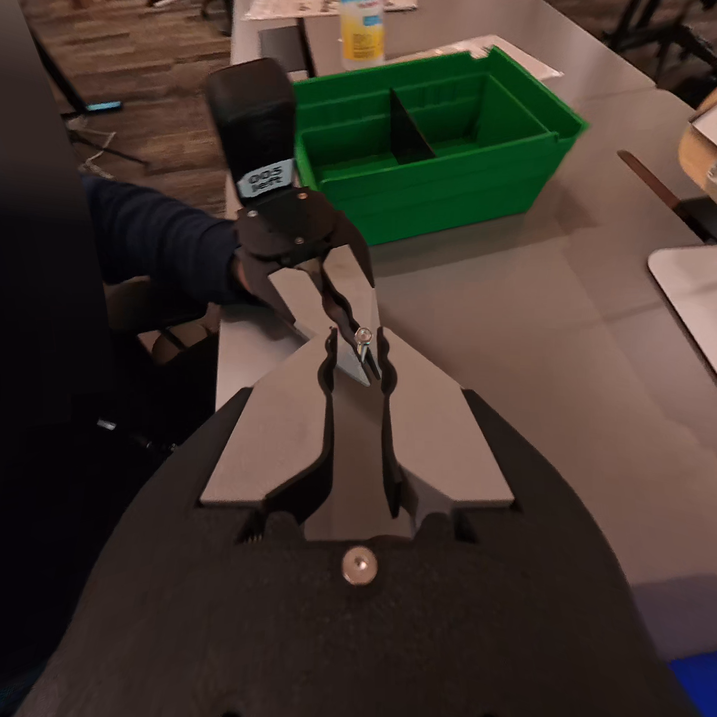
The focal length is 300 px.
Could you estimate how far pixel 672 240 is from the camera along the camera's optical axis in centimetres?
36.5

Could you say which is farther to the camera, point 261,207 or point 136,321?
point 136,321

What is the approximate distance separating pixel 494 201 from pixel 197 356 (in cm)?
49.6

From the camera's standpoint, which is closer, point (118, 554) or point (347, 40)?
point (118, 554)

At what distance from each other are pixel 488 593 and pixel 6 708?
0.47 meters

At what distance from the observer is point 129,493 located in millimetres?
292

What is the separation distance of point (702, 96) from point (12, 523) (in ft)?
10.65

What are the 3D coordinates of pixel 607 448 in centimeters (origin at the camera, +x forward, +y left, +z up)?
(26.0, -21.5, -7.8)

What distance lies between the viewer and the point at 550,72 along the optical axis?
56.8 cm

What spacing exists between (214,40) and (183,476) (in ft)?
13.56

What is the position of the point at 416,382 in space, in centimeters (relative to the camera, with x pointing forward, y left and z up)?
(9.8, -1.9, -0.8)

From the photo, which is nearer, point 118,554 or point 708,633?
point 118,554

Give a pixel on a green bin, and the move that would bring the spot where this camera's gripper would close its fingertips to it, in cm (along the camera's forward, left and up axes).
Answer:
(446, 186), offset (17.2, -9.5, 17.2)

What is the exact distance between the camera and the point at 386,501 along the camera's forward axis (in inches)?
9.76

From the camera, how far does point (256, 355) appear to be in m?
0.32

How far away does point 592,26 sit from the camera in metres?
2.40

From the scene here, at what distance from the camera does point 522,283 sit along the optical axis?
0.35m

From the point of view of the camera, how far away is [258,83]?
150 millimetres
